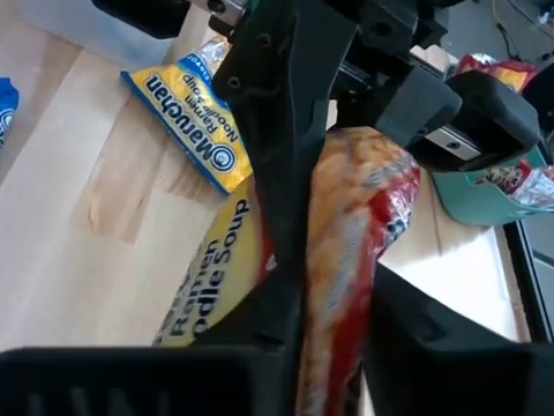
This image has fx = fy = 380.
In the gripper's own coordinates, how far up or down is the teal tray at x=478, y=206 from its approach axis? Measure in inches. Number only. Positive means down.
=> +3.8
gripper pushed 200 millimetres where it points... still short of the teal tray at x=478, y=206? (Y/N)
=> Y
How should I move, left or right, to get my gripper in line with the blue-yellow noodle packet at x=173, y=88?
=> left
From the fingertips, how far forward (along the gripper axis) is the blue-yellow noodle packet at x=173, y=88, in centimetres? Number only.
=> 21.4
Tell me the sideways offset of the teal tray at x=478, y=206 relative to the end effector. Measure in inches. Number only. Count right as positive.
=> +7.6
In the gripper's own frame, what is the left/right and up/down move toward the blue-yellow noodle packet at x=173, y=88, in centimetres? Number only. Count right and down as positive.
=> (-10.9, -3.8)
